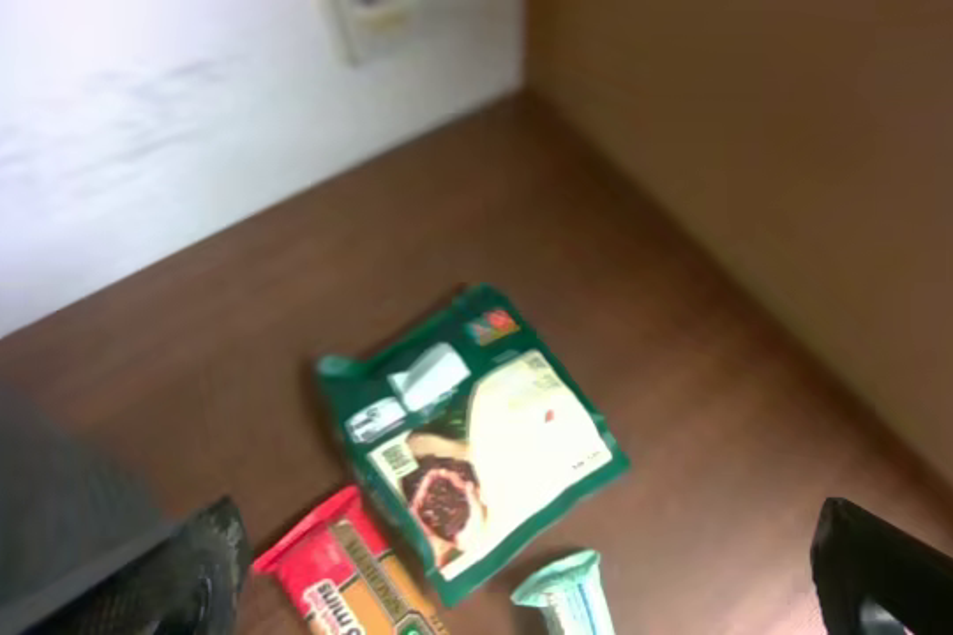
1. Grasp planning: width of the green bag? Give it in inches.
around 7.7 inches
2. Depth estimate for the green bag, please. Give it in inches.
around 19.4 inches
